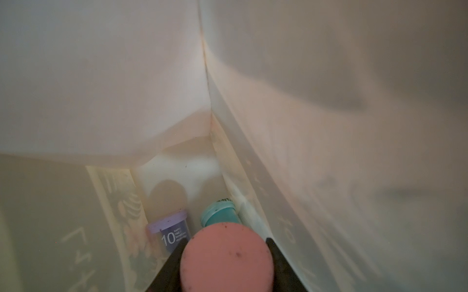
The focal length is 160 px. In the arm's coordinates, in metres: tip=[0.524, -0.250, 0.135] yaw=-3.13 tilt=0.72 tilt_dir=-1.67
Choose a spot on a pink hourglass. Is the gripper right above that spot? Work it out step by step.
Pink hourglass: pixel (227, 263)
Spot straight below the gripper: (228, 243)
Gap right in the image ≈ -0.003 m
Gap up in the image ≈ -0.001 m
Image right, in the arm's axes = (cos(yaw), sin(yaw)) = (cos(-3.13), sin(-3.13)) = (-1.000, -0.012)
Image up, in the arm's axes = (-sin(yaw), cos(yaw)) = (0.012, -1.000)
Move = gap right × image right + gap up × image up = -0.003 × (-1.000, -0.012) + (-0.001) × (0.012, -1.000) = (0.003, 0.001) m
Goal = tip + move = (0.524, -0.250) + (0.003, 0.001) = (0.527, -0.249) m
Distance to move = √(0.003² + 0.001²) = 0.003 m
Lined up (within 0.02 m)? 0.003 < 0.02, so yes
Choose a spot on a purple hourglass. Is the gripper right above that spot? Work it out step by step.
Purple hourglass: pixel (172, 231)
Spot straight below the gripper: (228, 243)
Gap right in the image ≈ -0.051 m
Gap up in the image ≈ -0.009 m, ignoring height (the point only appears above the landing spot because of the viewpoint)
Image right, in the arm's axes = (cos(yaw), sin(yaw)) = (cos(-3.13), sin(-3.13)) = (-1.000, -0.012)
Image up, in the arm's axes = (-sin(yaw), cos(yaw)) = (0.012, -1.000)
Move = gap right × image right + gap up × image up = -0.051 × (-1.000, -0.012) + (-0.009) × (0.012, -1.000) = (0.051, 0.010) m
Goal = tip + move = (0.524, -0.250) + (0.051, 0.010) = (0.575, -0.240) m
Distance to move = √(0.051² + 0.010²) = 0.052 m
Lined up (within 0.02 m)? 0.052 ≥ 0.02, so no
